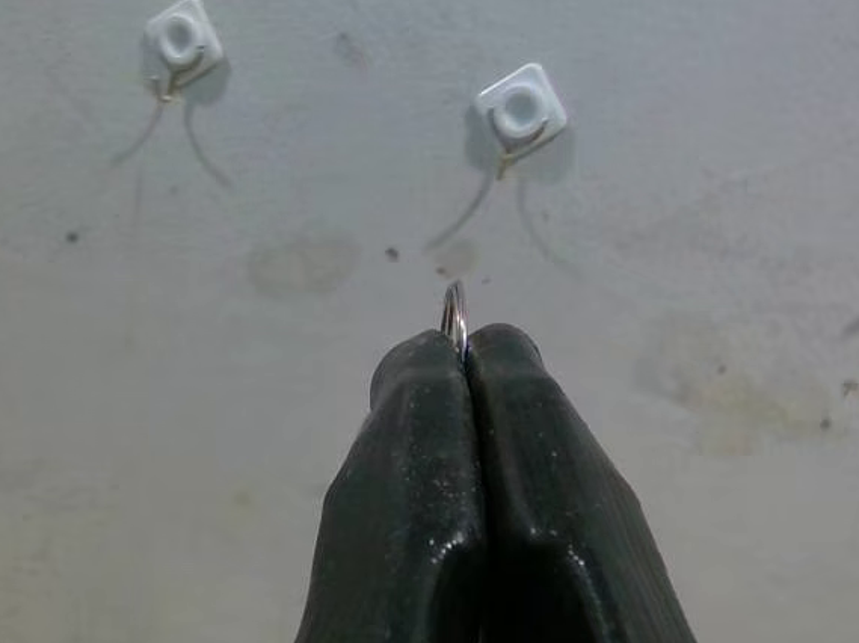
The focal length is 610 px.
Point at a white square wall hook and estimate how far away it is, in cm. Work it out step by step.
Pixel: (521, 109)
Edges: (503, 79), (543, 144)
Apparent span = √((543 − 503)² + (144 − 79)²) = 76 px
Real span ≈ 4.4 cm
Distance = focal length × real span ÷ apparent span = 610 × 4.4 ÷ 76 = 35.3 cm
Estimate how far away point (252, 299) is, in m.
0.427
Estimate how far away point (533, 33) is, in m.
0.343
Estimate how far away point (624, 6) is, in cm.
33.0
